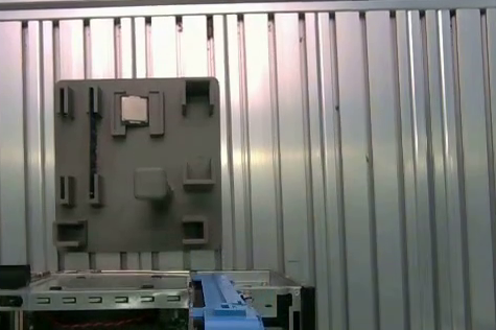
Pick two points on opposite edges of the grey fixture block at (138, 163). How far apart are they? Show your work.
Real size ≈ 21.6 cm
Edges: (138, 79), (138, 251)
Size in pixels = 251 - 79 = 172 px
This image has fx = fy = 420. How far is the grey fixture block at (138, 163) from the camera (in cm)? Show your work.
Depth = focal length · real size / size in pixels = 420 · 21.6 / 172 = 52.7 cm
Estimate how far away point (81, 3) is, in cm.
53.3
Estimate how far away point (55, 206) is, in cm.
51.8
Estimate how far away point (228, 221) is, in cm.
52.9
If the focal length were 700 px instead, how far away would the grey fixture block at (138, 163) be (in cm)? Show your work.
Depth = focal length · real size / size in pixels = 700 · 21.6 / 172 = 87.9 cm
